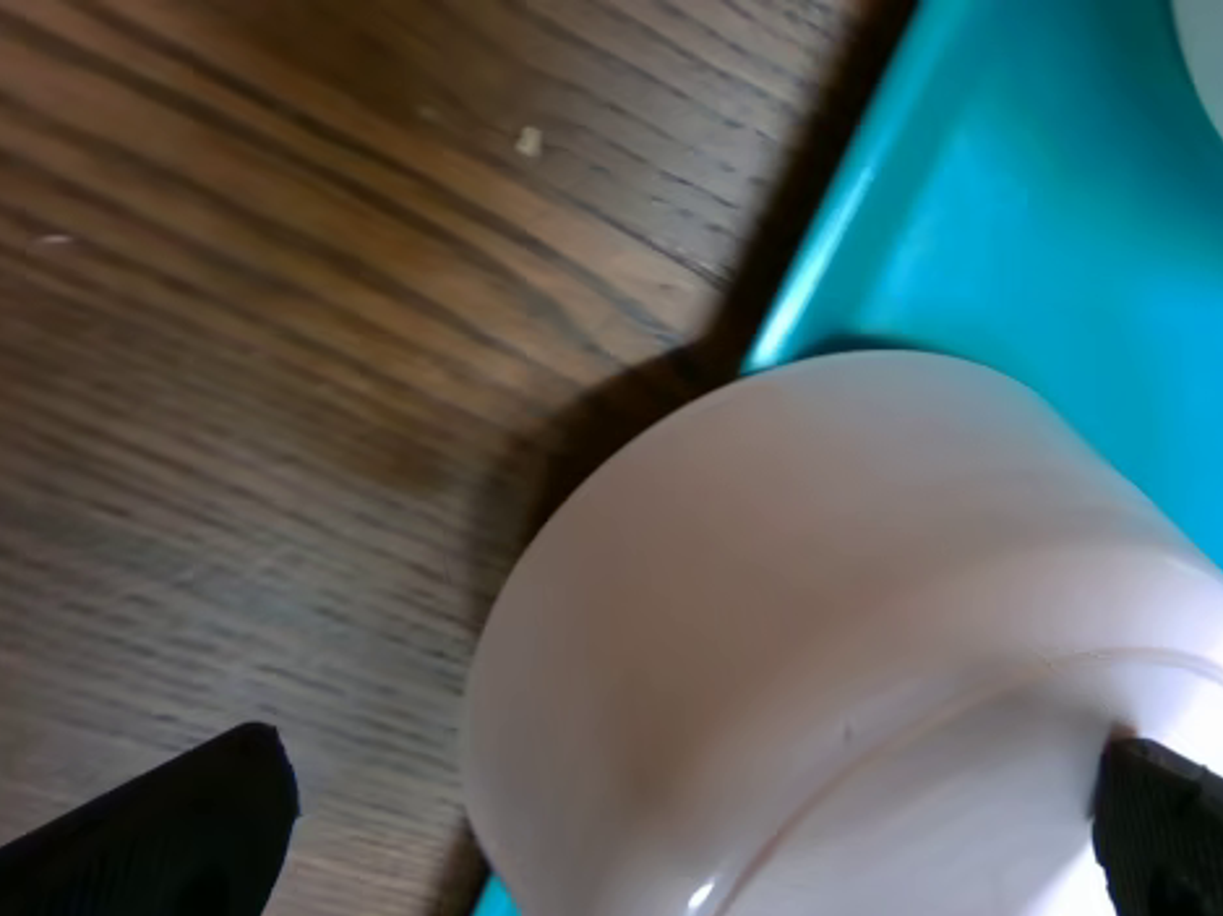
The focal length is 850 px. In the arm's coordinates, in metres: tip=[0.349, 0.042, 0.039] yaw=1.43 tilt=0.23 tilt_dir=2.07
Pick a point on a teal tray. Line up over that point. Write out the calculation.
Teal tray: pixel (1049, 238)
Where the gripper would land: (688, 771)
Offset right in the image ~ 0.064 m
Offset up in the image ~ 0.056 m
Image right, in the arm's axes = (cos(yaw), sin(yaw)) = (cos(1.43), sin(1.43)) = (0.140, 0.990)
Image up, in the arm's axes = (-sin(yaw), cos(yaw)) = (-0.990, 0.140)
Move = offset right * image right + offset up * image up = 0.064 * (0.140, 0.990) + 0.056 * (-0.990, 0.140) = (-0.046, 0.071) m
Target = tip + move = (0.349, 0.042) + (-0.046, 0.071) = (0.303, 0.113) m
Distance to move = sqrt((-0.046)**2 + 0.071**2) = 0.085 m
Lined up before moving (within 0.02 m)? 0.085 >= 0.02, so no
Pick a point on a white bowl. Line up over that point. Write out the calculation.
White bowl: pixel (854, 604)
Where the gripper would land: (688, 771)
Offset right in the image ~ 0.015 m
Offset up in the image ~ 0.024 m
Image right, in the arm's axes = (cos(yaw), sin(yaw)) = (cos(1.43), sin(1.43)) = (0.140, 0.990)
Image up, in the arm's axes = (-sin(yaw), cos(yaw)) = (-0.990, 0.140)
Move = offset right * image right + offset up * image up = 0.015 * (0.140, 0.990) + 0.024 * (-0.990, 0.140) = (-0.022, 0.018) m
Target = tip + move = (0.349, 0.042) + (-0.022, 0.018) = (0.327, 0.060) m
Distance to move = sqrt((-0.022)**2 + 0.018**2) = 0.028 m
Lined up before moving (within 0.02 m)? 0.028 >= 0.02, so no
